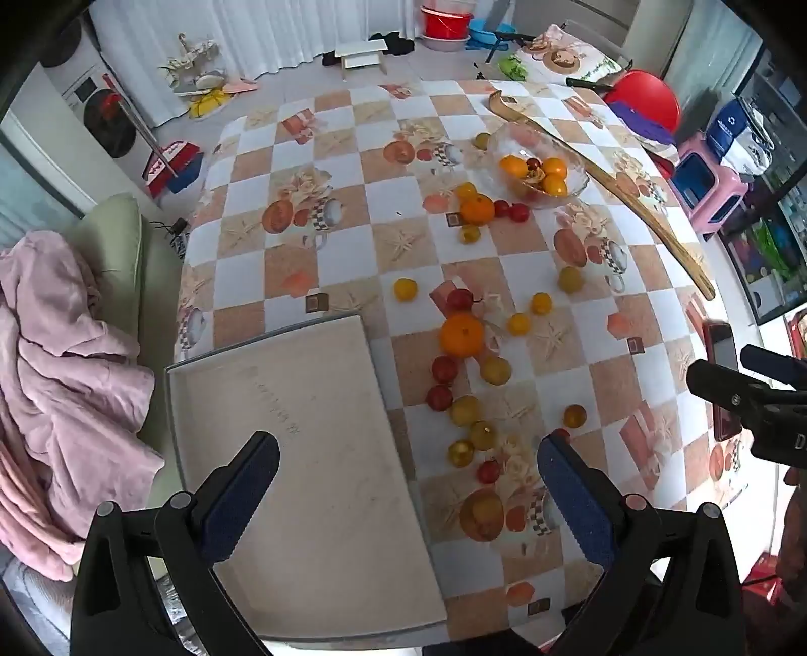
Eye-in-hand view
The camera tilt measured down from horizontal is 72 degrees.
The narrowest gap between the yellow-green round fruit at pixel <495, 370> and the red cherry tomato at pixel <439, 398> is 3 cm.
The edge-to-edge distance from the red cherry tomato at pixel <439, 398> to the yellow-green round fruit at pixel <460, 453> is 3 cm.
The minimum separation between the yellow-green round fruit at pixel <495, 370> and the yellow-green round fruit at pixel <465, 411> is 2 cm.
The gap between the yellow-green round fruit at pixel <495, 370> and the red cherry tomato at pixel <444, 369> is 2 cm.
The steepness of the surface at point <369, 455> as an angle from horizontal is 2 degrees.
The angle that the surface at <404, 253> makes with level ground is 0 degrees.
